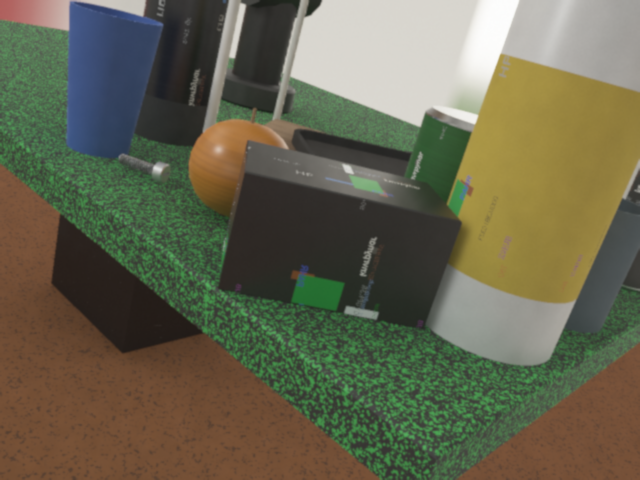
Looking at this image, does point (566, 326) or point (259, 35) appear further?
point (259, 35)

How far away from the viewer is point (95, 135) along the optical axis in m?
0.490

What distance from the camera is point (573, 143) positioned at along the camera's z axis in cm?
30.7

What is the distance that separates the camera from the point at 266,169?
1.085ft

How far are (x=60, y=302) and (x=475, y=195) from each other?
1970mm

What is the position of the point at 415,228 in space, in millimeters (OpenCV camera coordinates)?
(51, -6, 337)

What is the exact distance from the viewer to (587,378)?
41.6 cm

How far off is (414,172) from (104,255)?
1631 millimetres

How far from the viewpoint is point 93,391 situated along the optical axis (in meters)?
1.693

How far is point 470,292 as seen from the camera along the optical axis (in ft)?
1.129

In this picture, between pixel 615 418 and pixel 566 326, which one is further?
pixel 615 418

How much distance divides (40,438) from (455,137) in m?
1.419

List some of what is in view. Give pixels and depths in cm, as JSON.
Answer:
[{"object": "bolt", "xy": [155, 171], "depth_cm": 47.1}]

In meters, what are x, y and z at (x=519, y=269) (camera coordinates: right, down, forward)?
(0.105, 0.015, 0.330)

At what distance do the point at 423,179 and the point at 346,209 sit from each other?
115mm

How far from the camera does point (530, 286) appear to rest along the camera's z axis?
333mm

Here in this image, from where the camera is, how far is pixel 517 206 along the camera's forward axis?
32.3cm
